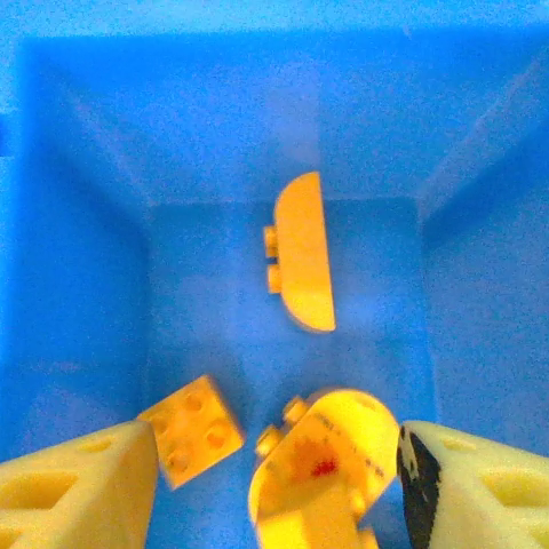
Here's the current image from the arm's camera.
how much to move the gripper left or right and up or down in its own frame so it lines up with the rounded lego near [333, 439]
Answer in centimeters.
2.1 to the right and 5.2 down

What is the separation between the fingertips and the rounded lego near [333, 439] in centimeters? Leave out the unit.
7.6

